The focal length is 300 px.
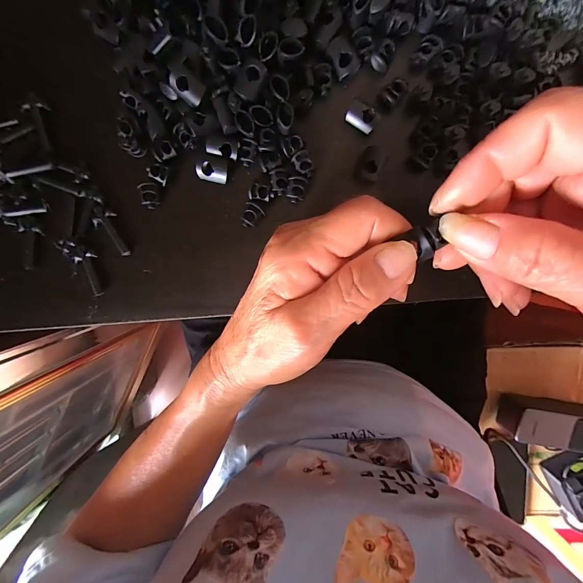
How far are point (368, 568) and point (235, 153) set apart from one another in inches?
10.09

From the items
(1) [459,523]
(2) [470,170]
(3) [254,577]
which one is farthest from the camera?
(1) [459,523]

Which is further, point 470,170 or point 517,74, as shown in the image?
point 517,74

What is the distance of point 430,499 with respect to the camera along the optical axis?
0.678ft

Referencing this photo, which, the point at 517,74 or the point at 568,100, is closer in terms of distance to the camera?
the point at 568,100

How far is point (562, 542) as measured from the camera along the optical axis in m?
0.834

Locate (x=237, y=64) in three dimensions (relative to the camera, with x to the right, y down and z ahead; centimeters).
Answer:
(-3.0, -12.7, 16.8)

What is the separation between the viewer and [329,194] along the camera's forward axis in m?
0.199

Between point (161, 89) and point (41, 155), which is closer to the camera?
point (161, 89)

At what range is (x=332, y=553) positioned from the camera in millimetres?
177

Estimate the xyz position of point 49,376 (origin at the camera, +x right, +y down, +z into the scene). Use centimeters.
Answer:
(-38.5, 13.5, 47.6)

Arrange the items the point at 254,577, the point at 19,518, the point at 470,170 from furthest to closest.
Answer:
the point at 19,518
the point at 254,577
the point at 470,170

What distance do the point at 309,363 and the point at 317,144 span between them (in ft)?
0.451

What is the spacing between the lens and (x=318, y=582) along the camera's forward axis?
0.167 m

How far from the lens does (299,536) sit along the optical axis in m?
0.182

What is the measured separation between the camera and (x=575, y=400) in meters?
0.479

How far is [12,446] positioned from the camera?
492 millimetres

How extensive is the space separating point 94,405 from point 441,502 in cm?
78.1

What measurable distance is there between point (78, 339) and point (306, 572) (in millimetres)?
510

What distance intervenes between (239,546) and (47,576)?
0.133 metres

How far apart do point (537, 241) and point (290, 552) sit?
20.2 centimetres

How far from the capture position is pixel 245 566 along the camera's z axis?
0.166 metres

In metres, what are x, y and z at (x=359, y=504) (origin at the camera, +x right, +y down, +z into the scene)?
(0.045, 0.143, 0.201)
